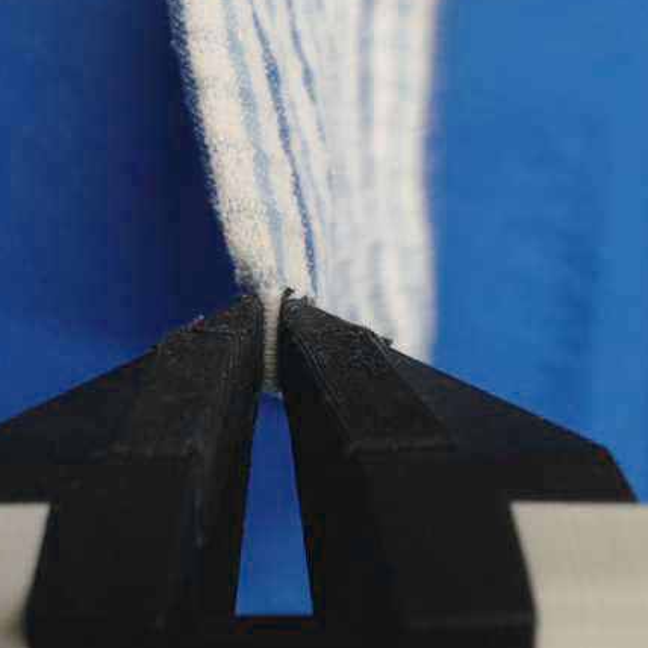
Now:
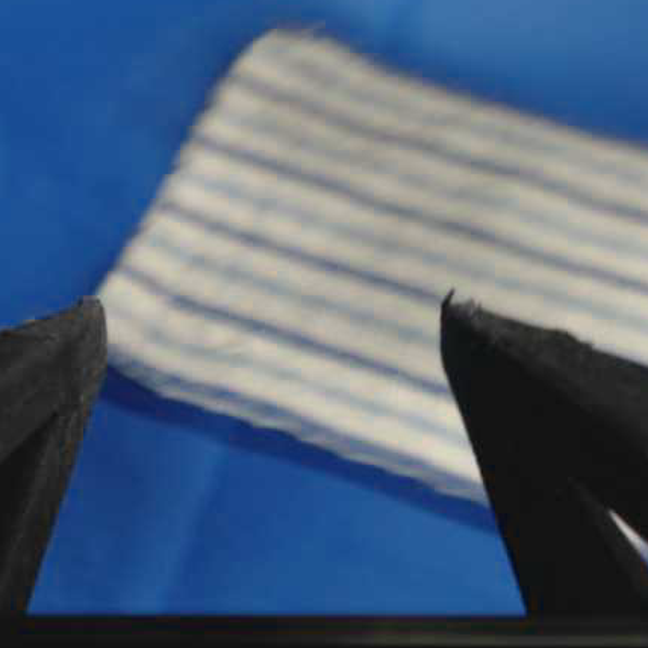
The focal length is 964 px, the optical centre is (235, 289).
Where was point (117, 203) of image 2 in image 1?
out of view
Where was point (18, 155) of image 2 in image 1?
out of view
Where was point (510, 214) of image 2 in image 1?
out of view
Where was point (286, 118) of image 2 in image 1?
out of view
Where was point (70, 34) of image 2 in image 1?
out of view
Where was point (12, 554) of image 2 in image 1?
on the gripper
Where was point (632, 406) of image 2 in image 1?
on the gripper
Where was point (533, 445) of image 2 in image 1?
on the gripper
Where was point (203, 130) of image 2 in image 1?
out of view
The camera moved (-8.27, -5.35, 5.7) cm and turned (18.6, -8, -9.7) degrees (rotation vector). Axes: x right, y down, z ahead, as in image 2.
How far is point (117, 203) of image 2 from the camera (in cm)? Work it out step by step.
Same point in image 1: out of view, so can't triangulate
Depth by eye: about 31.7 cm
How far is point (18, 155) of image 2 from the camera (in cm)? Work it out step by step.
Same point in image 1: out of view, so can't triangulate
Depth by eye: about 32.7 cm
